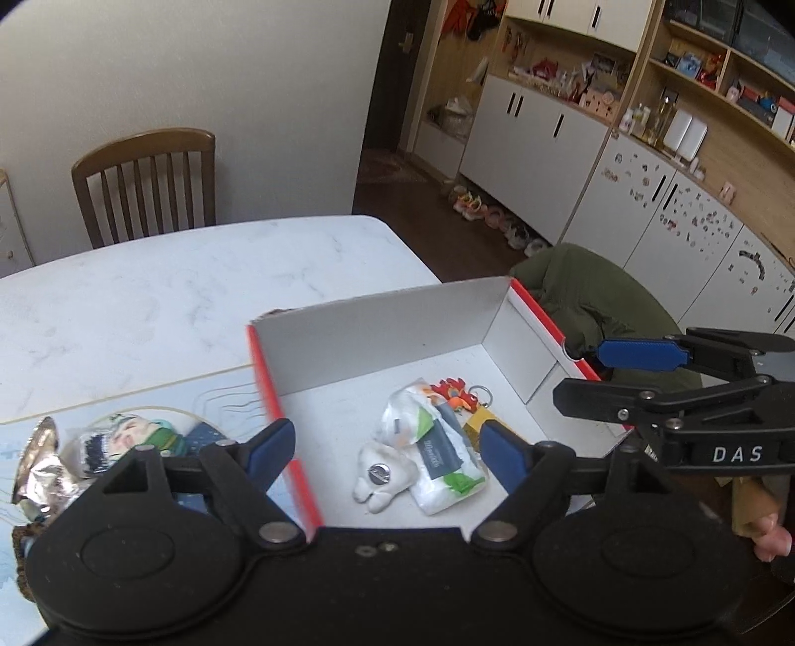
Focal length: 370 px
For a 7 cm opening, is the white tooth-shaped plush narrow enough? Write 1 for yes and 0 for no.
1
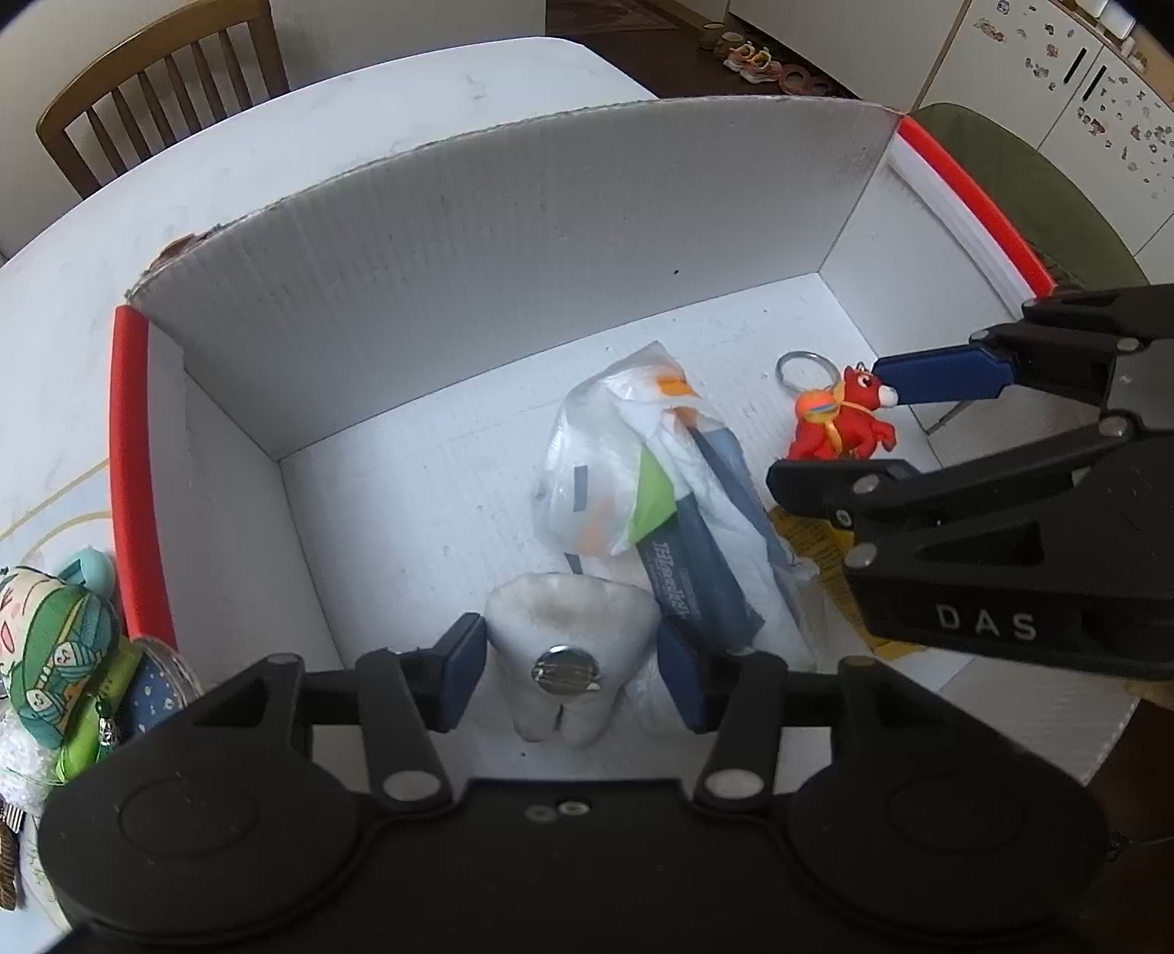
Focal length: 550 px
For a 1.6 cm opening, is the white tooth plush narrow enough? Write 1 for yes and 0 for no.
0
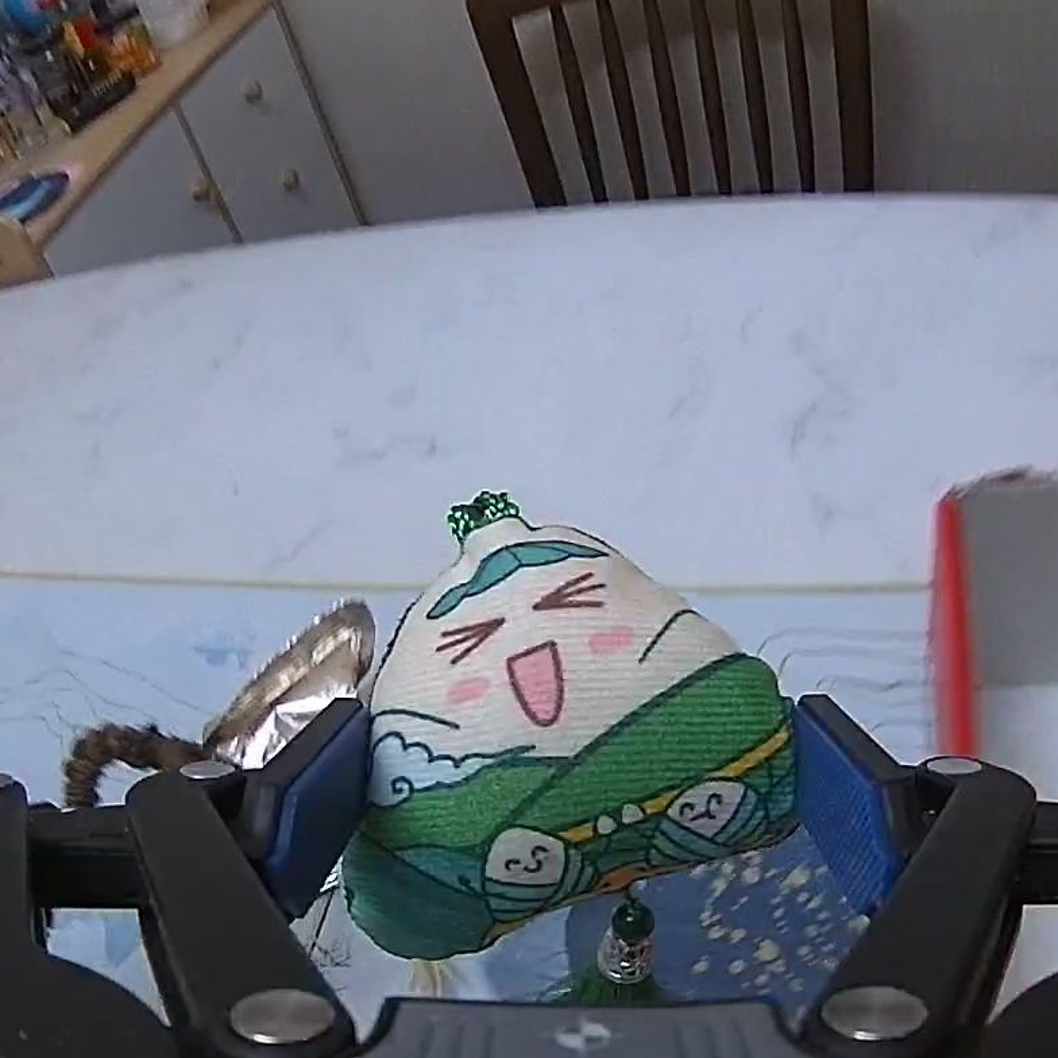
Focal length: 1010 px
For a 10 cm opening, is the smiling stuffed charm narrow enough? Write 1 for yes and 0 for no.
1
